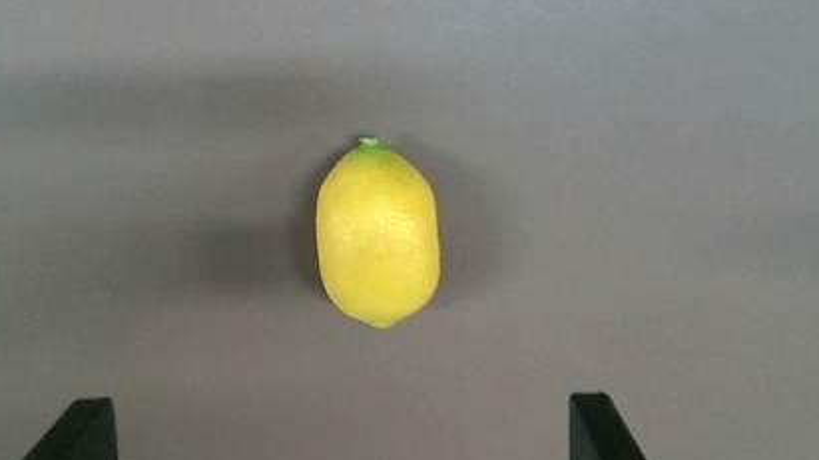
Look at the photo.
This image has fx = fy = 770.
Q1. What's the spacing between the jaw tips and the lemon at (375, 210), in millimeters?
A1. Distance is 183 mm.

